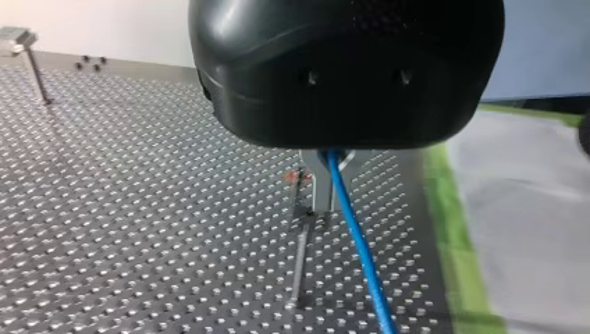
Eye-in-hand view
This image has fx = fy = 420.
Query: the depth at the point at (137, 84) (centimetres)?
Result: roughly 68.9 cm
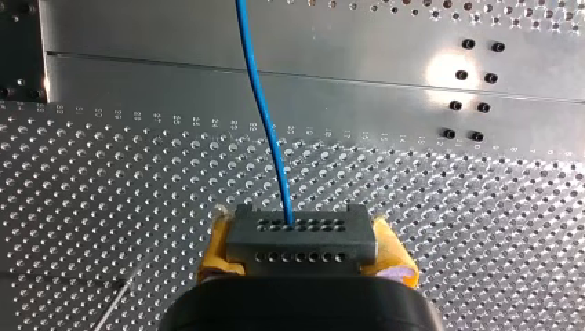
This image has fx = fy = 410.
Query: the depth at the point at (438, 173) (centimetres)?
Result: roughly 45.5 cm
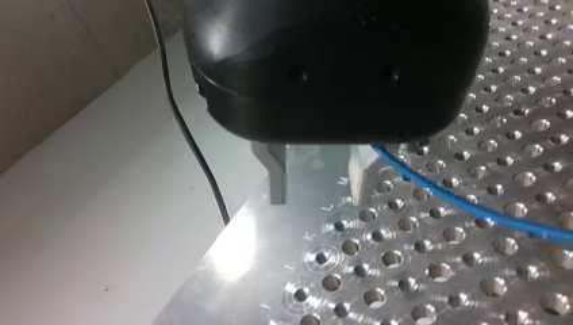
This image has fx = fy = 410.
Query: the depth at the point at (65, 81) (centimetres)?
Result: roughly 215.7 cm
